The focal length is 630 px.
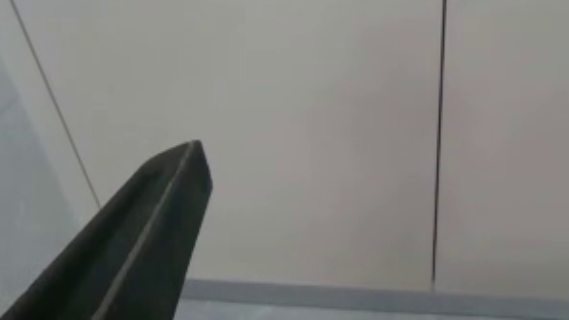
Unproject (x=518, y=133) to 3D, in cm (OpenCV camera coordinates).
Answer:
(23.2, -2.7, 59.4)

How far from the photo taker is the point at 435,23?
545mm

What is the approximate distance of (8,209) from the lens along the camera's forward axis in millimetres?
685

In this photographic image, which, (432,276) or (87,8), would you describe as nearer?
(87,8)

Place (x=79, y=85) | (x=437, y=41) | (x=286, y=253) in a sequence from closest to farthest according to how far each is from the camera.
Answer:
(x=437, y=41) → (x=79, y=85) → (x=286, y=253)

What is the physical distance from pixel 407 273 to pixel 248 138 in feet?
0.857

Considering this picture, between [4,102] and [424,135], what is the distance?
1.384 feet

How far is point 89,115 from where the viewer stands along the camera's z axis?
0.695 metres

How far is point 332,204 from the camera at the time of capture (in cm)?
70.4

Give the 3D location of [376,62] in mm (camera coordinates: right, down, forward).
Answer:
(86, -91, 582)

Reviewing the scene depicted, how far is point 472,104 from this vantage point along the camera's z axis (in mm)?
586

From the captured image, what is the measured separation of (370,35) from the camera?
56.6 centimetres

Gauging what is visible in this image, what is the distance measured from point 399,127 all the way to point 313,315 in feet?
1.247

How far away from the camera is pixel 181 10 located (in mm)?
594

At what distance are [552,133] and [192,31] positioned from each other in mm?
360

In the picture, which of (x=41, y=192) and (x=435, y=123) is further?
(x=41, y=192)

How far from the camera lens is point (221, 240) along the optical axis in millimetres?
774

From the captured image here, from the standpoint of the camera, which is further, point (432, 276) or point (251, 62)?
point (432, 276)

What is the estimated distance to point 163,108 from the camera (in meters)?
0.667

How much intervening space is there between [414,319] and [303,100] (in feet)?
1.326

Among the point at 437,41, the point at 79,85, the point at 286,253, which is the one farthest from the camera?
the point at 286,253

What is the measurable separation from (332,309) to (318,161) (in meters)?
0.313

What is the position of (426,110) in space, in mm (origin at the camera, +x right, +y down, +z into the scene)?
(139, -48, 603)
